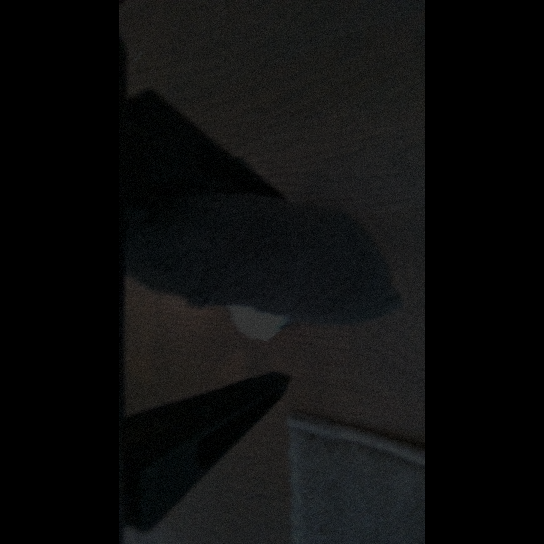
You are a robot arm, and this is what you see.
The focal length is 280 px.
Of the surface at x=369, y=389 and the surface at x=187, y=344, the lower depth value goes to the surface at x=369, y=389.
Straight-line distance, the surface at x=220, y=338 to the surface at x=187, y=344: 4.6 centimetres.
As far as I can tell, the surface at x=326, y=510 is 20.9 centimetres from the camera.
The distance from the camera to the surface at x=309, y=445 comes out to 21.3 centimetres.
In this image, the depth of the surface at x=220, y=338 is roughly 25.6 centimetres.
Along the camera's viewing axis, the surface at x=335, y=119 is 18.2 centimetres out.
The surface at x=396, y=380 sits 18.0 centimetres from the camera.
